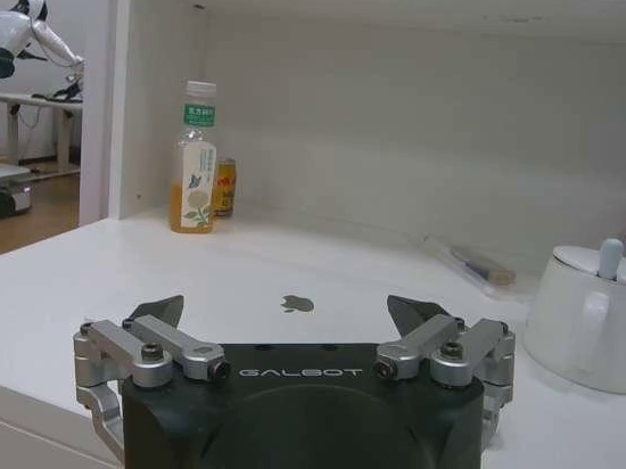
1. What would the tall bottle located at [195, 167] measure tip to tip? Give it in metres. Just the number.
0.202
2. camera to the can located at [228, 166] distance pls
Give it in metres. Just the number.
0.687
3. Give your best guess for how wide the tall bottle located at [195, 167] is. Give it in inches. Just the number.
2.1
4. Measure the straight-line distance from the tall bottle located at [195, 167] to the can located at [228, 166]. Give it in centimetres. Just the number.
10.1
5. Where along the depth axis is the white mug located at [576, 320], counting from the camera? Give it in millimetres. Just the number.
355
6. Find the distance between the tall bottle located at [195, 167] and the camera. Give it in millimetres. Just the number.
593
